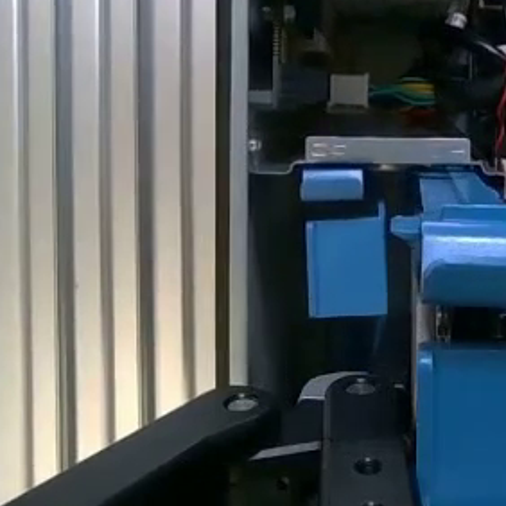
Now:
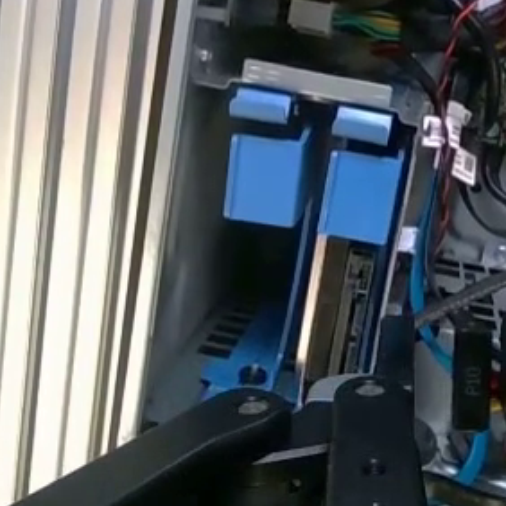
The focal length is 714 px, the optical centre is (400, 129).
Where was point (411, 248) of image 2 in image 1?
hidden
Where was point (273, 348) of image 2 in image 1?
hidden
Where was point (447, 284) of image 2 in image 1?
out of view
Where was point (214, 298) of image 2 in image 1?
hidden
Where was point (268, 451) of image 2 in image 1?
on the gripper
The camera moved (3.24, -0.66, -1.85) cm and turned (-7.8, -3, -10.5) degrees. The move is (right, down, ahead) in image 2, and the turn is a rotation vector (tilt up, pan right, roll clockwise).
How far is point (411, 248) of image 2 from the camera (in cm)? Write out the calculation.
In image 1: hidden, so can't triangulate
Depth: about 26.9 cm
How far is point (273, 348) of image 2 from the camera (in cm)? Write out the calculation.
In image 1: hidden, so can't triangulate
Depth: about 27.2 cm
